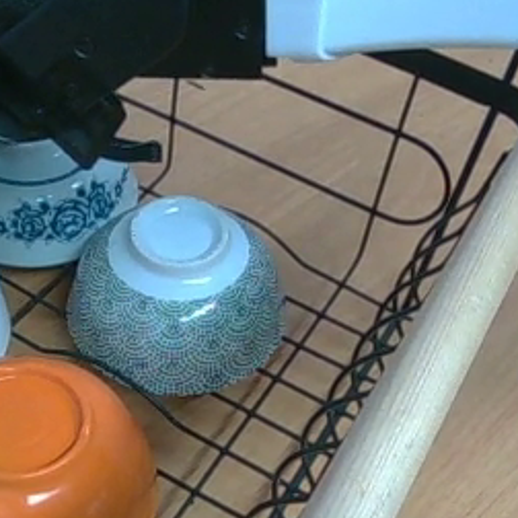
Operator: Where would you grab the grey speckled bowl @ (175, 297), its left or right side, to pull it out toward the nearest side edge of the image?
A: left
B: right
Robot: A: left
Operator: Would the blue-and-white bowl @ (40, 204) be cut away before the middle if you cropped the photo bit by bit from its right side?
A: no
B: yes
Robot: A: no
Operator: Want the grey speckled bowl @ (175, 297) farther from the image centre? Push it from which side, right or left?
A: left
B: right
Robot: B: right
